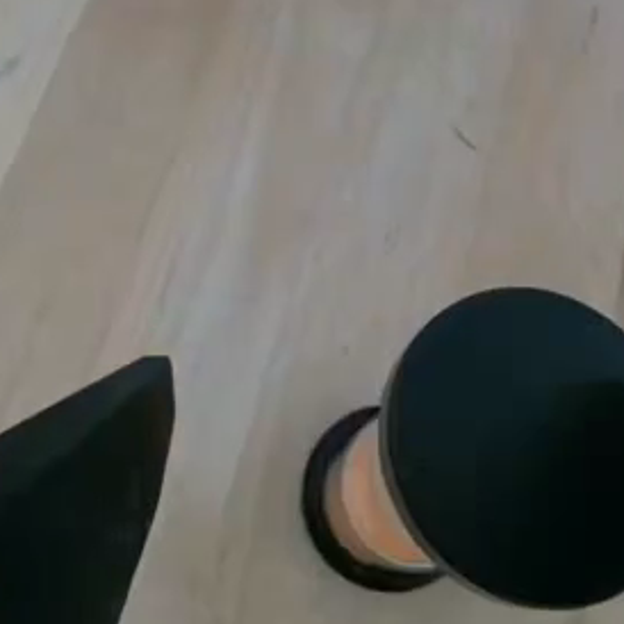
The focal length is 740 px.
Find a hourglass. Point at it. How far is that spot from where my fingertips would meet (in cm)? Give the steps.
Where the fingertips would meet: at (404, 383), depth ≈ 11.0 cm
Hourglass: at (502, 449), depth ≈ 10.2 cm
Forward = object depth - fingertip depth = 10.2 - 11.0 = -0.8 cm
Right of the fingertips ≈ 1.3 cm
Down from the fingertips ≈ 0.8 cm
Distance = √(forward² + right² + down²) = √((-0.8)² + 1.3² + 0.8²) = 1.7 cm
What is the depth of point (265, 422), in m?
0.198
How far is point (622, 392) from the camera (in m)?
0.106
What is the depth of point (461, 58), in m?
0.227
